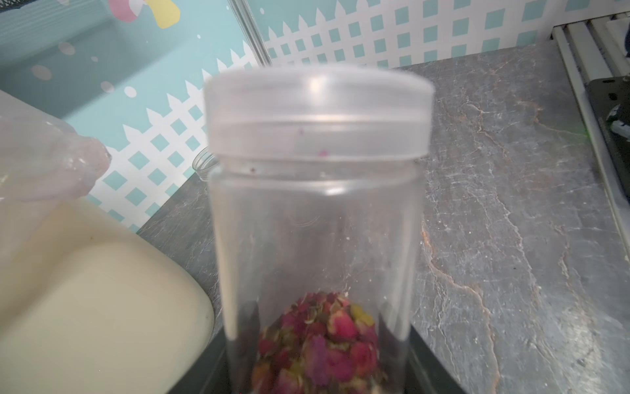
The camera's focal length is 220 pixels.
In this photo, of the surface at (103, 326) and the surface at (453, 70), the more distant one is the surface at (453, 70).
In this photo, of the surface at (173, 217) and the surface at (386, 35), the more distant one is the surface at (386, 35).
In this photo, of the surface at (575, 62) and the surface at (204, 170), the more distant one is the surface at (204, 170).
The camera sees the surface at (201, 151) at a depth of 62.9 cm.
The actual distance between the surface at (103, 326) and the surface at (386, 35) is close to 69.9 cm.
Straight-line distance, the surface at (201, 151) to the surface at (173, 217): 23.3 cm.
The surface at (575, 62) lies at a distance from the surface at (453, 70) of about 17.4 cm.
